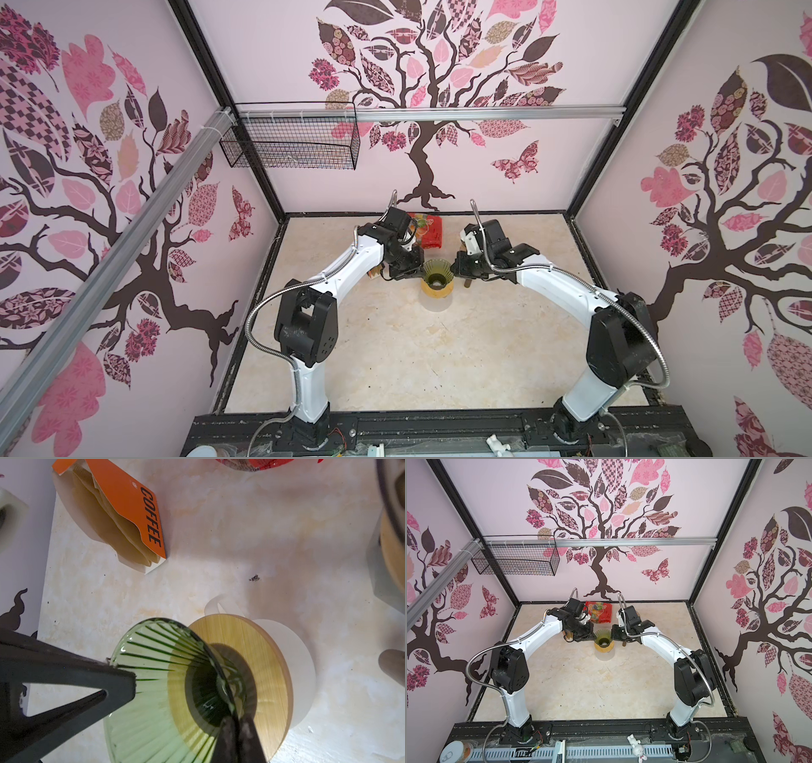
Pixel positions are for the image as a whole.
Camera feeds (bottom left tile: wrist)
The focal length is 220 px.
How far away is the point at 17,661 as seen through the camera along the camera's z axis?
12.0 centimetres

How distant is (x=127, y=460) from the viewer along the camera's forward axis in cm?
40.1

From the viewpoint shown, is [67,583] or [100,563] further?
[67,583]

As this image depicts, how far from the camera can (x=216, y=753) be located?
0.075m

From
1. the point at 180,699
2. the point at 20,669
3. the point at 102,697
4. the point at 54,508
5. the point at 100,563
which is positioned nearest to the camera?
the point at 20,669

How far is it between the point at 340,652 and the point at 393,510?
17.4cm

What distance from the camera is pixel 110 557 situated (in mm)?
422

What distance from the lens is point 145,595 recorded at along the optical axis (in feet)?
1.186

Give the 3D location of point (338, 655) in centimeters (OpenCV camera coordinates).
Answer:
(12.6, 3.9, 19.3)

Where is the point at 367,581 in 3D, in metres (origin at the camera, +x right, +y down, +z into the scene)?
(0.147, -0.024, 0.178)

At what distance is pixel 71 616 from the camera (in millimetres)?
494

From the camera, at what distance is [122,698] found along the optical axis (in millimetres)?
145

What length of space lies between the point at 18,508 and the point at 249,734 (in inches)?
5.92

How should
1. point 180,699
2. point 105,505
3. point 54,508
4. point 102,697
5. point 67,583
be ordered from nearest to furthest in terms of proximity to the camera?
point 102,697, point 180,699, point 105,505, point 67,583, point 54,508

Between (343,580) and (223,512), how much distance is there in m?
0.162

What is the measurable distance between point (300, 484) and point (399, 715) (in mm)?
220

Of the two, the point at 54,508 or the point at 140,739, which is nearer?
the point at 140,739

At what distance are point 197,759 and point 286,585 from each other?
163mm

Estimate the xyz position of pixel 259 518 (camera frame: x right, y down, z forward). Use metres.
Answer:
(0.066, -0.099, 0.245)

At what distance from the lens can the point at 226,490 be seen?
0.898ft

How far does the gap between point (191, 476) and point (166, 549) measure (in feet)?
0.333

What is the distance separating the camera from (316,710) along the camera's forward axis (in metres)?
0.204
